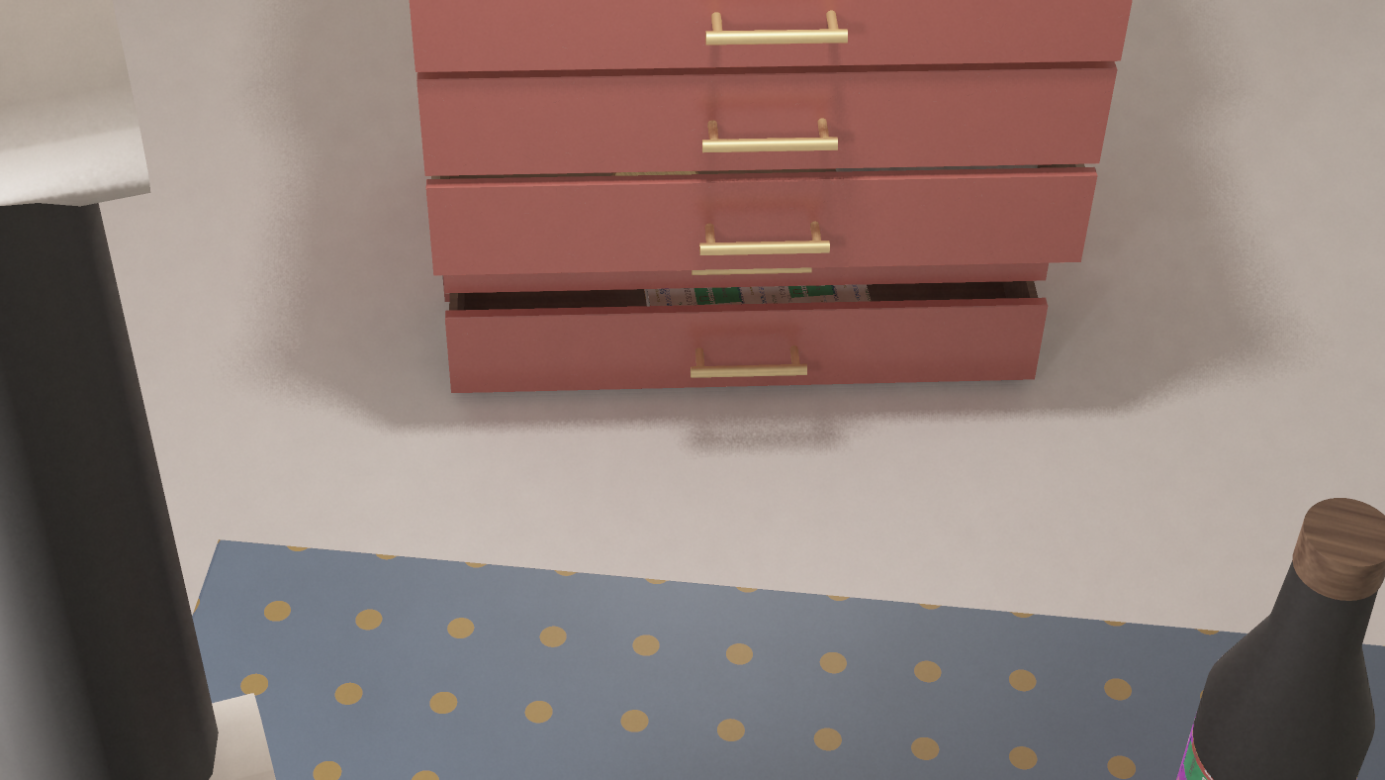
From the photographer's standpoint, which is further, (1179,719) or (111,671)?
(1179,719)

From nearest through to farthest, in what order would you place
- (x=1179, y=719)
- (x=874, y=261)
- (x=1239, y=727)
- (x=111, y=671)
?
(x=111, y=671)
(x=1239, y=727)
(x=1179, y=719)
(x=874, y=261)

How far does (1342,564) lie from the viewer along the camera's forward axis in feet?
2.27

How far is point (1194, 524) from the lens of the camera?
204.9 centimetres

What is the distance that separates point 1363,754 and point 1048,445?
136.9 cm

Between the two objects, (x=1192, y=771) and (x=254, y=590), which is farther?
(x=254, y=590)

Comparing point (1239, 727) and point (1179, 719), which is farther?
point (1179, 719)

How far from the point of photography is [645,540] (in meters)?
2.02

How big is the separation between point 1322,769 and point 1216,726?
3.8cm

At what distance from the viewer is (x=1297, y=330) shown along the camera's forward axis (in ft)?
7.37

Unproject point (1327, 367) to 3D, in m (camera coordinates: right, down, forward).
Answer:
(0.648, -0.023, 2.205)

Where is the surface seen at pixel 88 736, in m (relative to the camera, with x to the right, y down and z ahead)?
(-0.172, 0.099, 0.614)

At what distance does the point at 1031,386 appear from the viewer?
2.18m

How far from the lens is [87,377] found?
57.0 centimetres

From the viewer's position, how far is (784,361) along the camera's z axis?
7.007 ft

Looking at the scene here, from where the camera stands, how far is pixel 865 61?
1.78m

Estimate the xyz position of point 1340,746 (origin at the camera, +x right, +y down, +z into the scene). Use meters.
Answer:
(0.224, 0.123, 0.745)

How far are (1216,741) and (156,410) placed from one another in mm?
1547

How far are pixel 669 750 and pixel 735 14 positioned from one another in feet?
3.10

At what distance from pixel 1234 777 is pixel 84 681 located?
1.308 feet

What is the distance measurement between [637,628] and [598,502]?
109.1 centimetres

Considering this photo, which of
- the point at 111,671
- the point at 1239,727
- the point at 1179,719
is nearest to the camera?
the point at 111,671

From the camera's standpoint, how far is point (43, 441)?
567 mm
